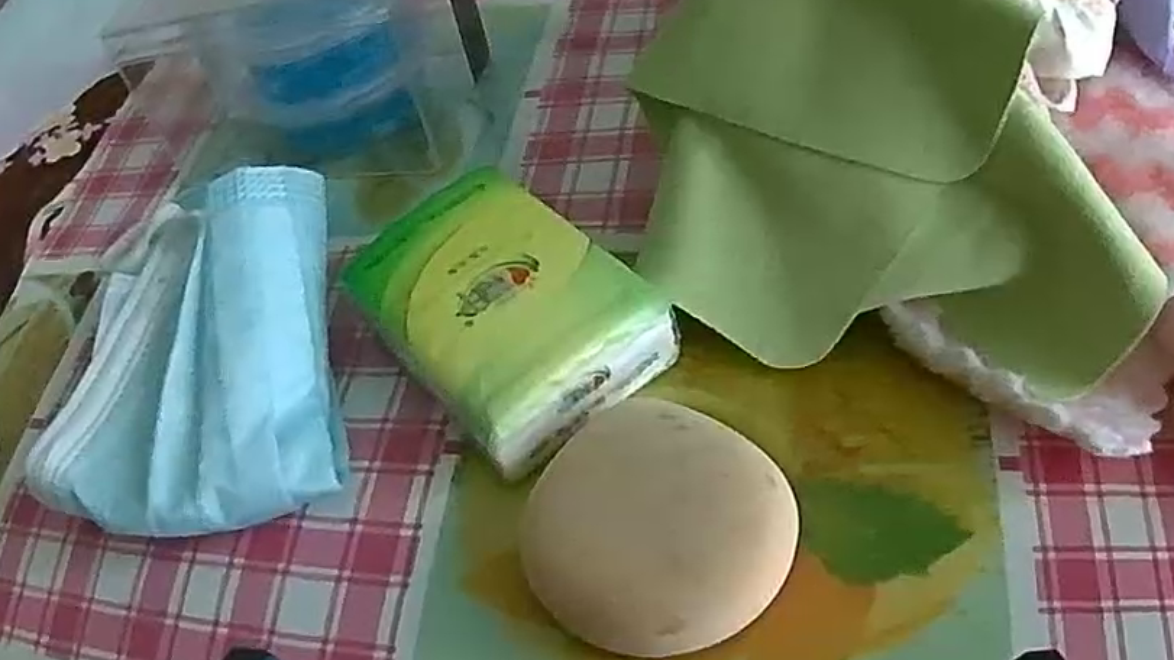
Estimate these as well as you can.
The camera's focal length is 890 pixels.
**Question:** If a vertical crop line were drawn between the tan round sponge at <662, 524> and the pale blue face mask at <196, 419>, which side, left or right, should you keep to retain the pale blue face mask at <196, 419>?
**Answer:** left

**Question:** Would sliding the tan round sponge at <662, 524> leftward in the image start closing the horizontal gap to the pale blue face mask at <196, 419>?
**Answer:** yes

